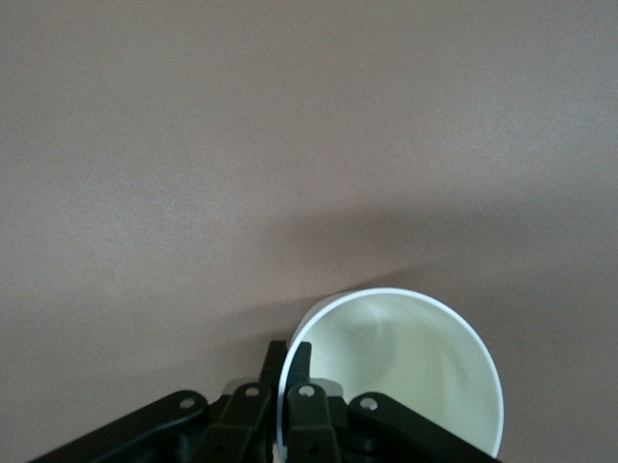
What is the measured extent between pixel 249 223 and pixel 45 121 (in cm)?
12.0

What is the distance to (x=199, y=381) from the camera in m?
0.20

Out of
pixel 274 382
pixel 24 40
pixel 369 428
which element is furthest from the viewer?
pixel 24 40

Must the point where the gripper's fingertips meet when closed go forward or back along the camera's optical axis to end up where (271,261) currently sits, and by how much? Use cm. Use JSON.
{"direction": "forward", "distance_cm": 3.5}

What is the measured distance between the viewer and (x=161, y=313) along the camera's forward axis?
198 millimetres

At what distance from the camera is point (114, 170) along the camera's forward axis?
196 millimetres

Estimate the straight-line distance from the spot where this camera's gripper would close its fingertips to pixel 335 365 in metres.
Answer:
0.05

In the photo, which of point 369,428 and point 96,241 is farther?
point 96,241

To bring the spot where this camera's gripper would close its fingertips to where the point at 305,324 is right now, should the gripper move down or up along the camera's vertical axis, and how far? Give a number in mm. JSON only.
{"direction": "up", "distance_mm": 28}

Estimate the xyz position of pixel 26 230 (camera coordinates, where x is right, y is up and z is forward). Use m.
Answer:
(-0.151, 0.003, 0.195)

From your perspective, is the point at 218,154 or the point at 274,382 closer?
the point at 274,382

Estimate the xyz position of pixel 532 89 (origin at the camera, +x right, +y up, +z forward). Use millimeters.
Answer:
(120, 80, 201)

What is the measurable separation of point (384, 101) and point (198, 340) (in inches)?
6.37

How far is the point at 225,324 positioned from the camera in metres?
0.20

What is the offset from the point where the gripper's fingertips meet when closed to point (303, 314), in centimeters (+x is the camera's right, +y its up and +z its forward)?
(0.6, 2.0, 3.5)

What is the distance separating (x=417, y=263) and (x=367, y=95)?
0.09m

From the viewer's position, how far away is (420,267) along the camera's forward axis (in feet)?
0.66

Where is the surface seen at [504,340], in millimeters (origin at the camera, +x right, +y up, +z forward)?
(105, -58, 203)

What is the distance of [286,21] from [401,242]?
133 millimetres

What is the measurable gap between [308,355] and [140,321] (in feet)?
0.34

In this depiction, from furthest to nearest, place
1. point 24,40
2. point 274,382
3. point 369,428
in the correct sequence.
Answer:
1. point 24,40
2. point 274,382
3. point 369,428

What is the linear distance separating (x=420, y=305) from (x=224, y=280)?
10.0 centimetres

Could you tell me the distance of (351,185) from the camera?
0.20 m

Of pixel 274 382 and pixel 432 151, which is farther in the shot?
pixel 432 151

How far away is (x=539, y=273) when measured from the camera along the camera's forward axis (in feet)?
0.67

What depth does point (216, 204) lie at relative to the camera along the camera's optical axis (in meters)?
0.20

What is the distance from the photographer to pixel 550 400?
204mm
